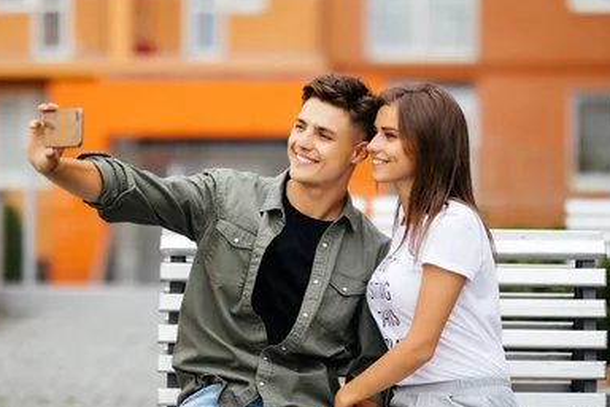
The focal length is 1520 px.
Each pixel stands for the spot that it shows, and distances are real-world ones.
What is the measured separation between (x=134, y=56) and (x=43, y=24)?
1.97 m

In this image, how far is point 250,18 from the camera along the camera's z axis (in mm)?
26938

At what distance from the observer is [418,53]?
1038 inches

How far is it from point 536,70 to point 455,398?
23014 millimetres

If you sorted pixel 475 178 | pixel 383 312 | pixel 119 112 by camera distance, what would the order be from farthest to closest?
pixel 119 112 > pixel 475 178 > pixel 383 312

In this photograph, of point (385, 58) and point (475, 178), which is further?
point (385, 58)

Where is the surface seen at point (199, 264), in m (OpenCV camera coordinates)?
(-0.31, 0.18, 4.47)

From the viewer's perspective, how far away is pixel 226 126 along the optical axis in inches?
1031

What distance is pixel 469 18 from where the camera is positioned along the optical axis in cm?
2658

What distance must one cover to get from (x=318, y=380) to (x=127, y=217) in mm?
717

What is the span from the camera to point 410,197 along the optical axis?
13.8 feet

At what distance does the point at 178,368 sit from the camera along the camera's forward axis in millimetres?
4448

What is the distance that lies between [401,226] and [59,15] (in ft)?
77.8

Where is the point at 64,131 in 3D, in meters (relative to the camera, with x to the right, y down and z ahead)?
(-0.63, -0.19, 3.98)

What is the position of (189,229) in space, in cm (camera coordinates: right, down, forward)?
(-34, 8, 449)

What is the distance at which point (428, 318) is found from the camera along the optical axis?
4.02m

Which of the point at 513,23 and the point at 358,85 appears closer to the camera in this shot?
the point at 358,85

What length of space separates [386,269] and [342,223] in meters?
0.28

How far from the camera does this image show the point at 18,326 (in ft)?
51.2

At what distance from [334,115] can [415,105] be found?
30 cm

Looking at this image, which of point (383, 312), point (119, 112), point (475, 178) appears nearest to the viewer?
point (383, 312)

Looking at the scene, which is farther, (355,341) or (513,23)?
(513,23)

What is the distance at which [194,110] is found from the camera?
1033 inches
